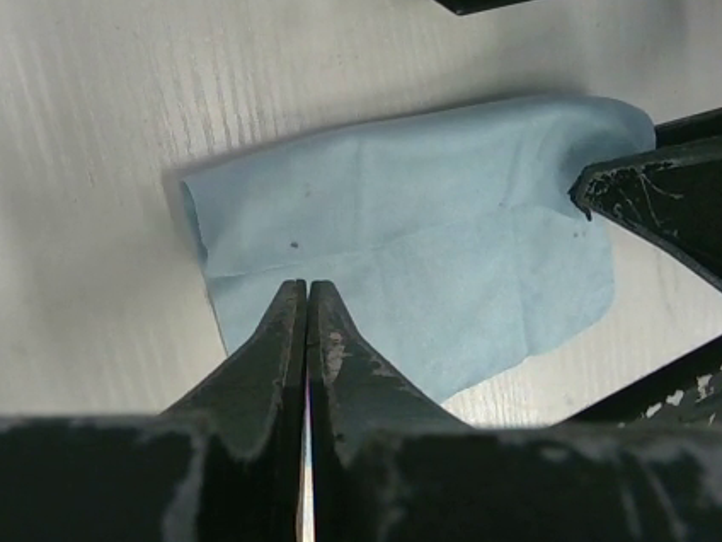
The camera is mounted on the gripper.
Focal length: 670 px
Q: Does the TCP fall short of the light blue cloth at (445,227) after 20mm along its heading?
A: yes
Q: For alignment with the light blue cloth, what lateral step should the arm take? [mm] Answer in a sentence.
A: Laterally, the light blue cloth lies away from the gripper tips by 41mm right.
